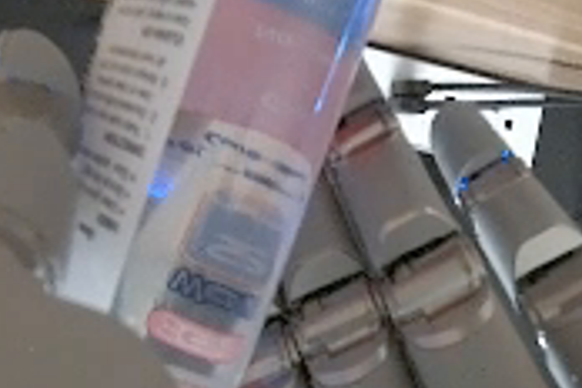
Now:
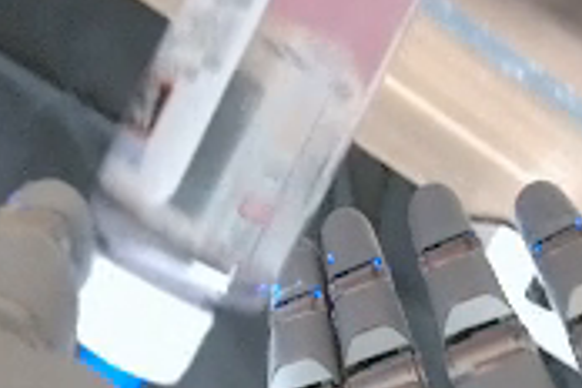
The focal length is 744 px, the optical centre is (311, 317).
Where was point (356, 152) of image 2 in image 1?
hidden
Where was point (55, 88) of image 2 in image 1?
out of view
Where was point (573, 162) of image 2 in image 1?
out of view
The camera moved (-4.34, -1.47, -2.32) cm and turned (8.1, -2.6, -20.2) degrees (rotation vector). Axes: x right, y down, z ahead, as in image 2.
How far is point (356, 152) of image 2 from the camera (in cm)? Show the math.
Match in image 1: hidden, so can't triangulate
Depth ≈ 50.6 cm
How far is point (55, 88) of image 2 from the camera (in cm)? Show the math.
Match in image 1: out of view, so can't triangulate
Depth ≈ 46.5 cm
